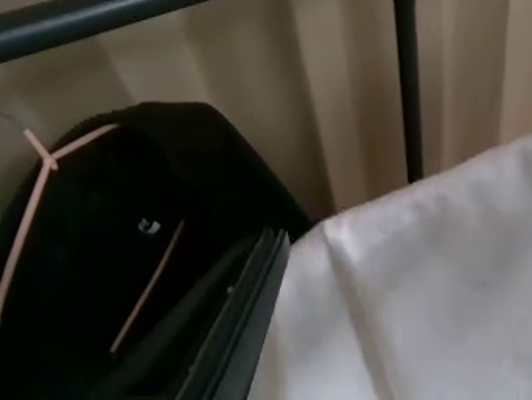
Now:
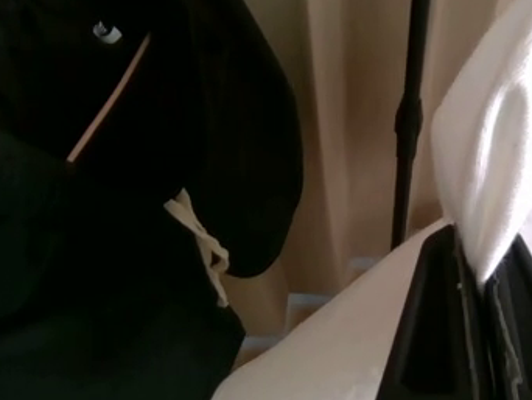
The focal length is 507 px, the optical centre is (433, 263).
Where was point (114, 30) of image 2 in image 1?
[154, 223]
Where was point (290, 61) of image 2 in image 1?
[314, 198]
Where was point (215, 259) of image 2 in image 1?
hidden
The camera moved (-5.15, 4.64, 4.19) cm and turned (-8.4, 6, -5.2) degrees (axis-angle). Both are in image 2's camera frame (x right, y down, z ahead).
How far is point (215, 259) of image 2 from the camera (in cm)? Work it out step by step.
Match in image 1: hidden, so can't triangulate
Depth by eye ≈ 47.0 cm
